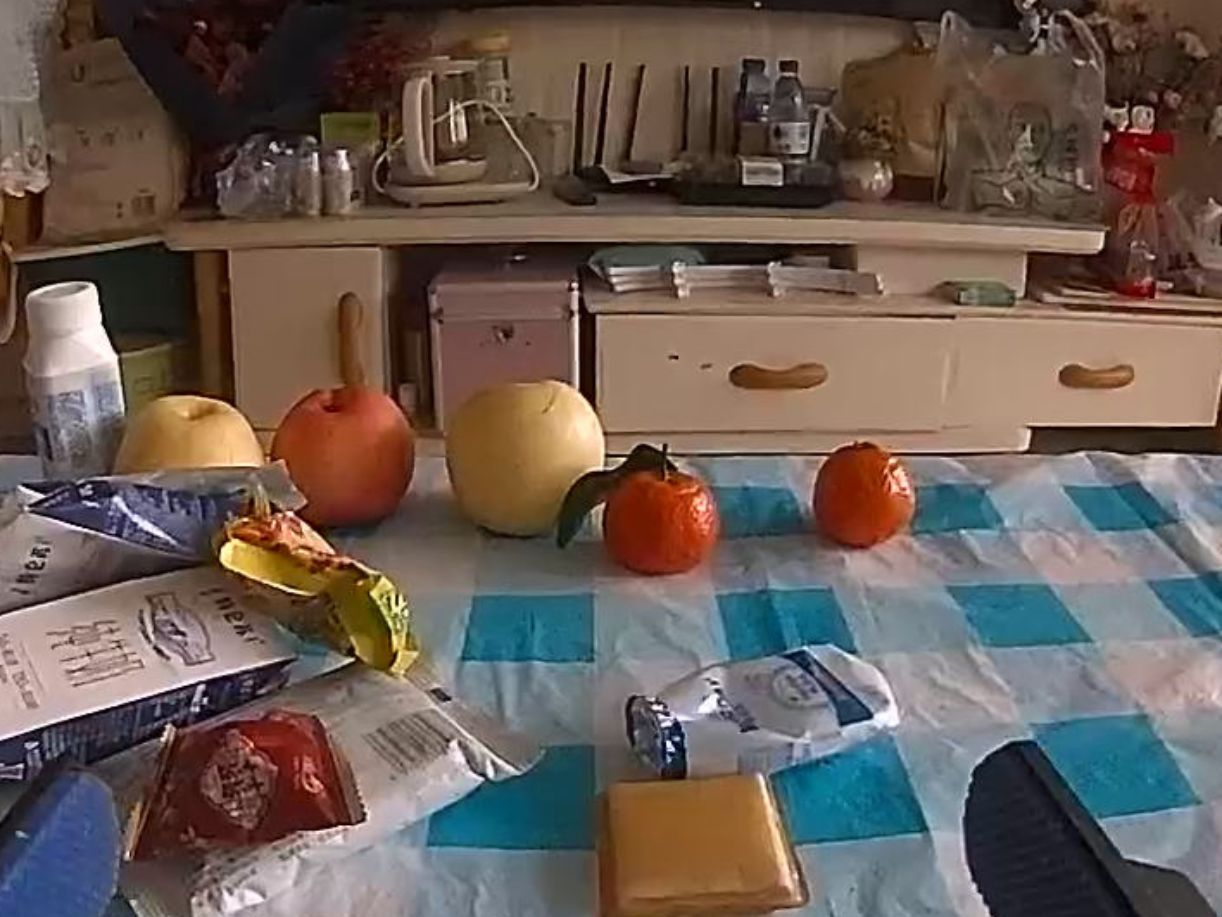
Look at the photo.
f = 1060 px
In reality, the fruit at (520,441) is 7.7 cm wide.
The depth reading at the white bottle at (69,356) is 50.4 cm.
